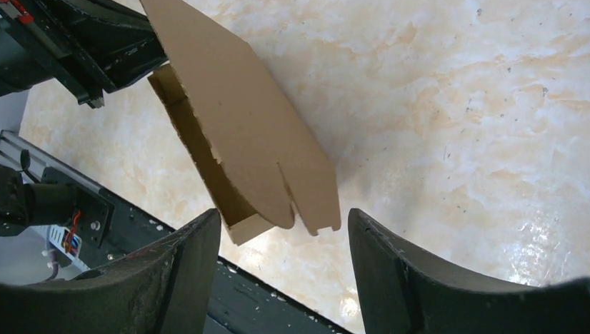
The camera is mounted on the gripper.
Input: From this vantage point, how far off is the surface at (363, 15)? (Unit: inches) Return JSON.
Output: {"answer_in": 12.0}
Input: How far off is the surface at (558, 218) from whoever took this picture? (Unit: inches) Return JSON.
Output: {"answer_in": 8.8}
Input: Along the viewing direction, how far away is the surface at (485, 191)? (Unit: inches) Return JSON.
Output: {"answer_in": 9.7}
